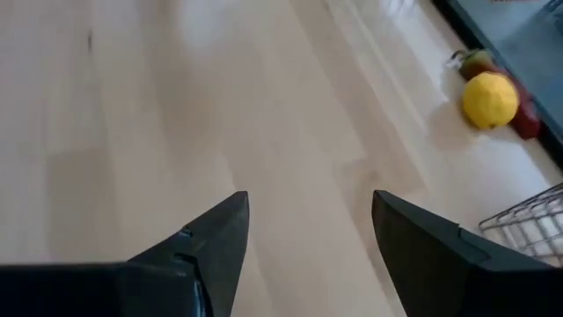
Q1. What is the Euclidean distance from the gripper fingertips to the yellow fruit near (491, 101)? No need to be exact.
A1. about 31 cm

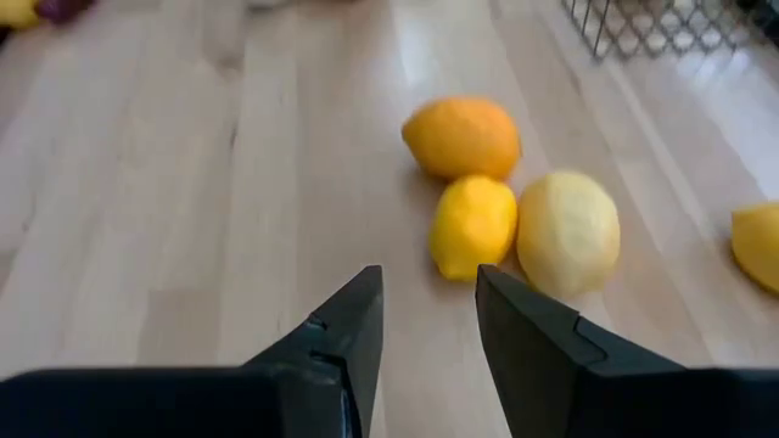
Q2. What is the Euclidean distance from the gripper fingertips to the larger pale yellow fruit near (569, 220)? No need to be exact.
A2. about 14 cm

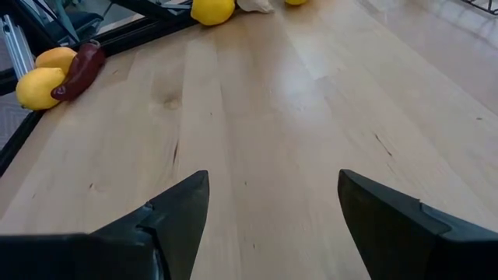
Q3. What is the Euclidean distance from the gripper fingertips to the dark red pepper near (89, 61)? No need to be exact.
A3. about 40 cm

